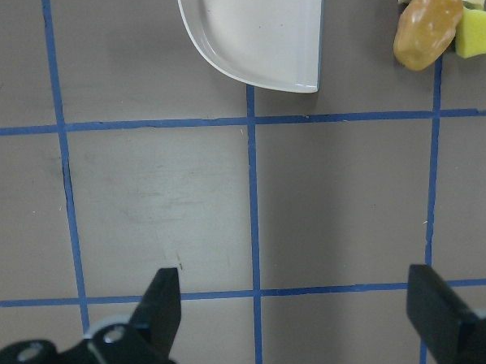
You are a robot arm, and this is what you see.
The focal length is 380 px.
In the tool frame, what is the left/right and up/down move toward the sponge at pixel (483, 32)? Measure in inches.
Move 9.3 inches right and 5.7 inches up.
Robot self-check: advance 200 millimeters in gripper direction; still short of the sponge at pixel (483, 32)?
yes
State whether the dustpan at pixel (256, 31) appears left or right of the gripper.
It's left for the dustpan at pixel (256, 31).
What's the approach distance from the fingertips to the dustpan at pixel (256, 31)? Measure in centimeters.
That'd be 33.5 centimeters.
